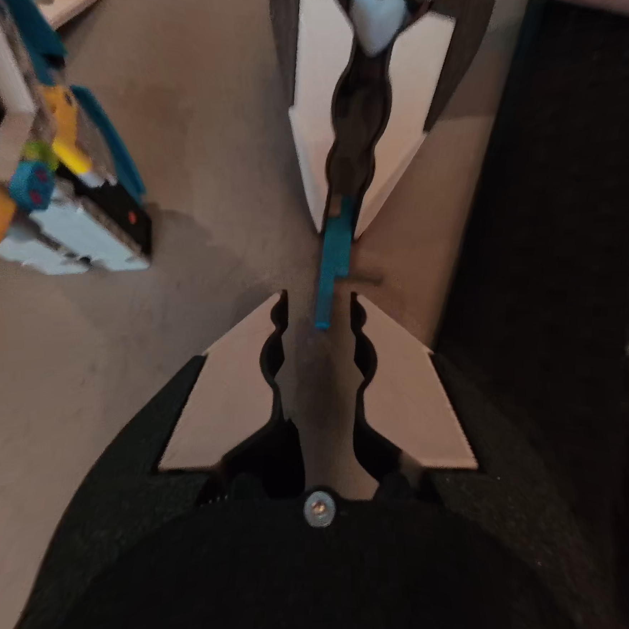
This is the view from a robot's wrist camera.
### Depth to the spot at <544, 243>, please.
0.169 metres

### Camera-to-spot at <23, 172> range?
0.080 metres

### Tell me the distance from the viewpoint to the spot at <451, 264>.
0.184 metres

